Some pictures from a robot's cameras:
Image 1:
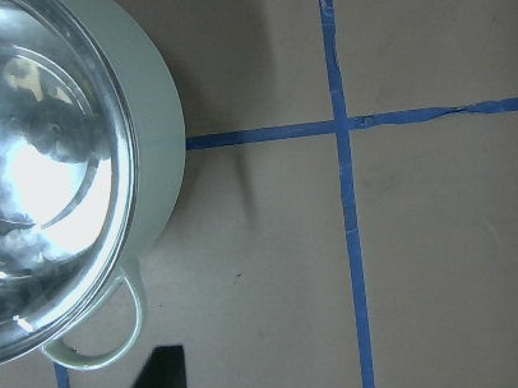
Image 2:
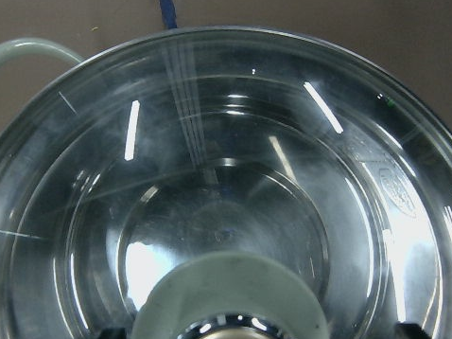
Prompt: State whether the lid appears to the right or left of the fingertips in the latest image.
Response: left

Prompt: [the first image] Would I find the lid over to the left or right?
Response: left

